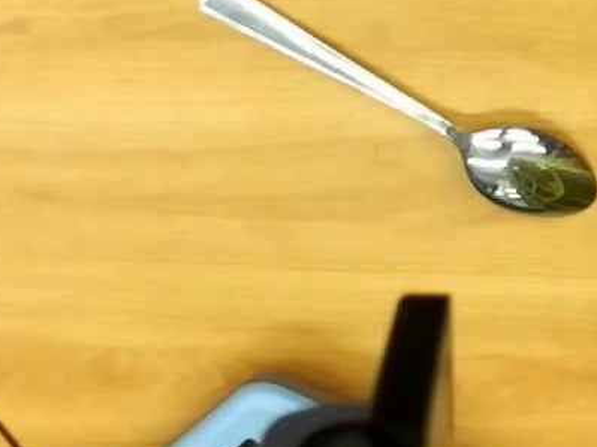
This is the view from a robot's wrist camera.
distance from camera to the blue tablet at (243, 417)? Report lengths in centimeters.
54.4
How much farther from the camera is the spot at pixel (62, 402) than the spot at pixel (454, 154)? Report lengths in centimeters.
11.1
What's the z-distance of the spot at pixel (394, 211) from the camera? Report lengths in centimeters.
52.6
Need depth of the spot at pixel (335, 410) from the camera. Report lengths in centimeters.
53.6
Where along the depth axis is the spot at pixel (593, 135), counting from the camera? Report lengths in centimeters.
48.7
